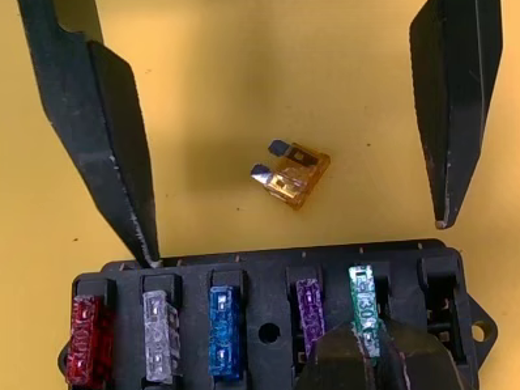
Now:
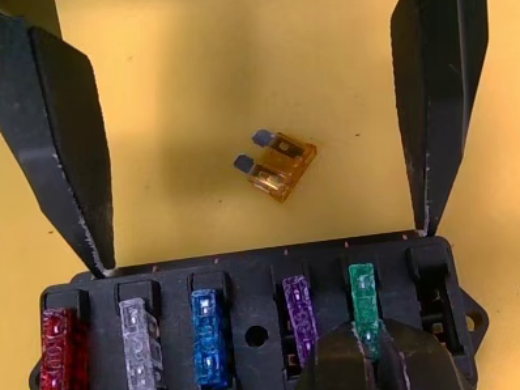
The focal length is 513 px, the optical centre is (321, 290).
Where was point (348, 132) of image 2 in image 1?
[361, 142]
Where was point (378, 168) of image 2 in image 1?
[390, 176]
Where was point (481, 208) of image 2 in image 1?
[488, 215]
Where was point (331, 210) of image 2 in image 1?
[345, 216]
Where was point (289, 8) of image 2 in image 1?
[304, 22]
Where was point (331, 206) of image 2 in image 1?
[345, 212]
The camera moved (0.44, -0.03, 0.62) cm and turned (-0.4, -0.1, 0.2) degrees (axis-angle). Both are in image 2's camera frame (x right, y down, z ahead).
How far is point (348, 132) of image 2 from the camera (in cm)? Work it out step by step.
Same point in image 1: (361, 142)
Lens distortion: small
With the camera's turn undone = (361, 142) rotated by (0.4, 0.1, -0.2) degrees = (361, 138)
Disparity in x = 361 - 348 = 13 px
Pixels from centre = 361 - 321 = 40 px
Depth = (focal length · move right - pixels from centre · move ahead) / disparity = (513 · 0.44 - 40 · 0.62) / 13 = (225.72 - 24.8) / 13 = 200.92 / 13 = 15.5 cm
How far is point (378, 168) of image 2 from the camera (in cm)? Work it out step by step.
Same point in image 1: (390, 176)
Lens distortion: small
With the camera's turn undone = (390, 176) rotated by (0.4, 0.1, -0.2) degrees = (391, 172)
Disparity in x = 391 - 378 = 13 px
Pixels from centre = 391 - 321 = 70 px
Depth = (focal length · move right - pixels from centre · move ahead) / disparity = (513 · 0.44 - 70 · 0.62) / 13 = (225.72 - 43.4) / 13 = 182.32 / 13 = 14.0 cm
